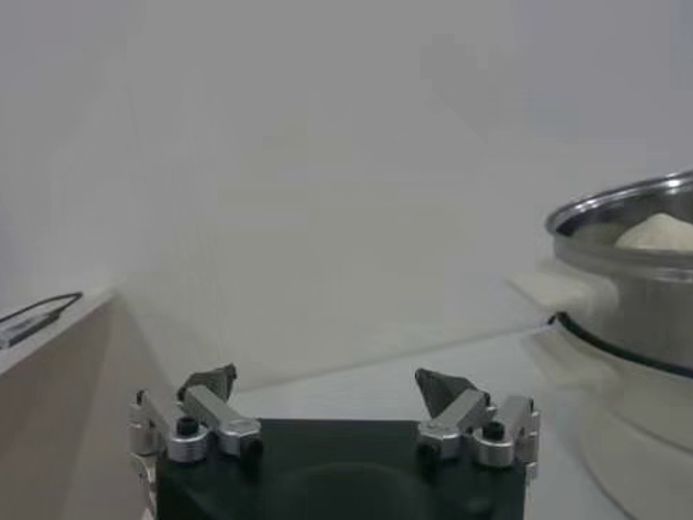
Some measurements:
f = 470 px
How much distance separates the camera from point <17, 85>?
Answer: 60.3 cm
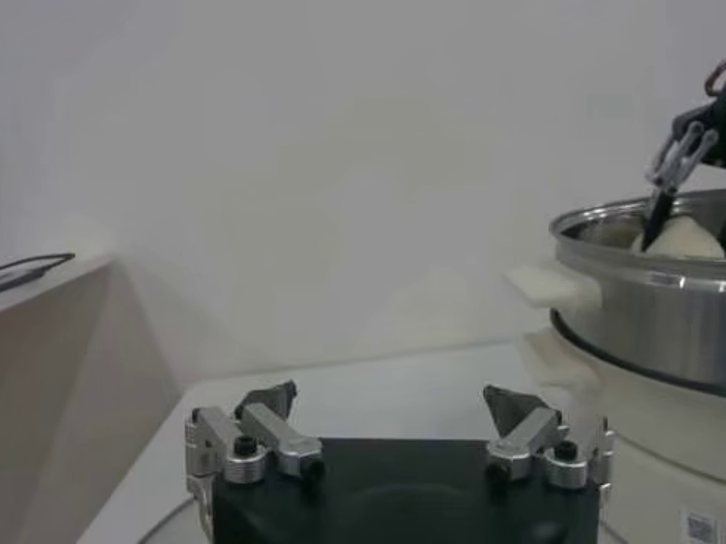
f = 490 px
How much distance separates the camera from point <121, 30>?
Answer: 61.9 cm
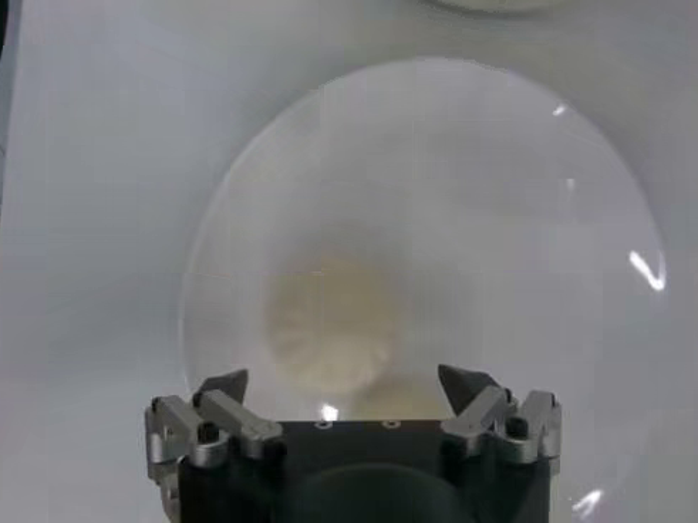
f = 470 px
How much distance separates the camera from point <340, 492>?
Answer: 12.6 cm
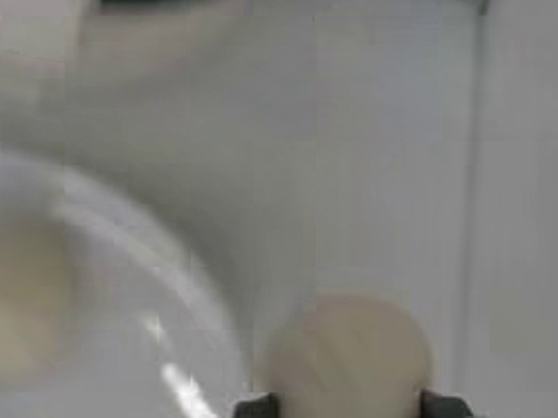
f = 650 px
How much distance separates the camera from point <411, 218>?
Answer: 48.6 cm
